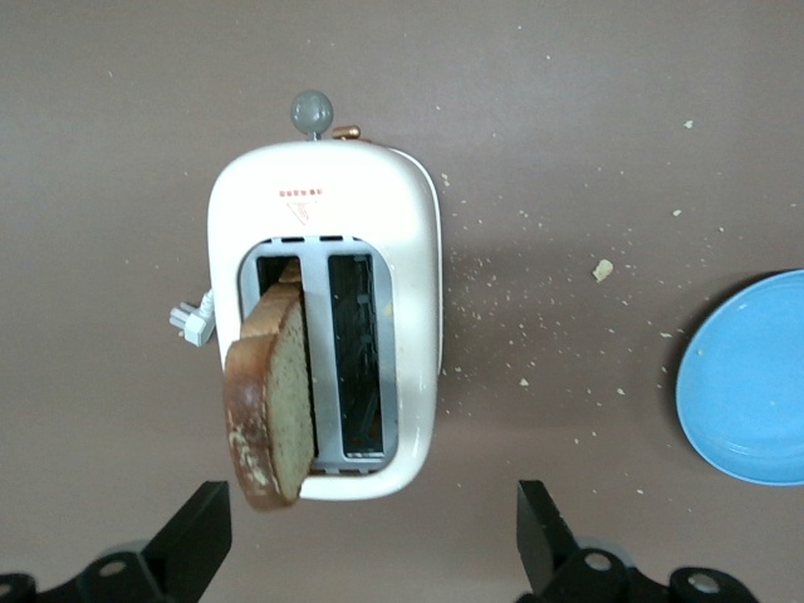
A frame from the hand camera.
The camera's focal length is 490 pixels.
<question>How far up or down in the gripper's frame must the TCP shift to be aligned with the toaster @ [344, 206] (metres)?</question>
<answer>Move 0.107 m up.</answer>
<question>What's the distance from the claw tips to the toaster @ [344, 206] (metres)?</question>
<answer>approx 0.152 m</answer>
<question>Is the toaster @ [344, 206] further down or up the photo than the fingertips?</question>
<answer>In the photo, the toaster @ [344, 206] appears further up.</answer>
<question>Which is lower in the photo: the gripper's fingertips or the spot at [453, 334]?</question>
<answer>The gripper's fingertips are lower in the photo.</answer>
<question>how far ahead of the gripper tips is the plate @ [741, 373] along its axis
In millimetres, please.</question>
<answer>It's 264 mm.</answer>
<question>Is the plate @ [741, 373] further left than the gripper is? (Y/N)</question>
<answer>N.</answer>
